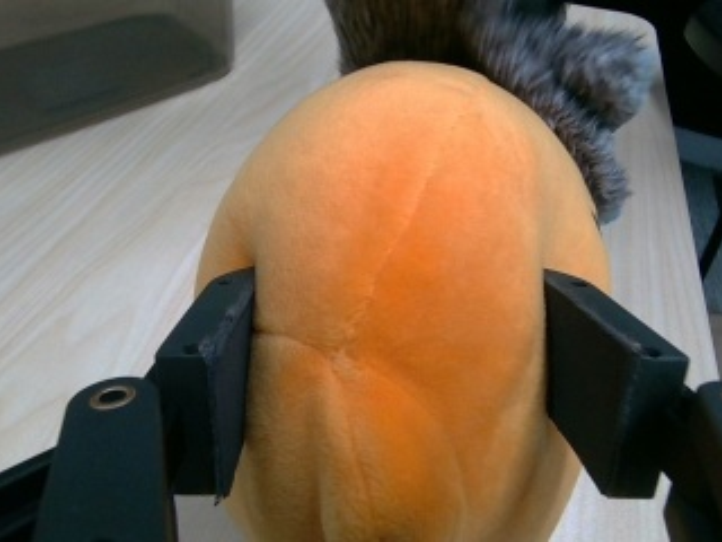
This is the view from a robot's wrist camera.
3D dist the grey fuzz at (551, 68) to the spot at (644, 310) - 5.1 inches
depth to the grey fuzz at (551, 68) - 5.7 inches
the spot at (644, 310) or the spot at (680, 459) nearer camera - the spot at (680, 459)
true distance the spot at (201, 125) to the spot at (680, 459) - 11.2 inches
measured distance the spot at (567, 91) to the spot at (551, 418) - 4.1 inches
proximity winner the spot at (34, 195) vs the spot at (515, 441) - the spot at (515, 441)
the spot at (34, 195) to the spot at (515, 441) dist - 10.2 inches
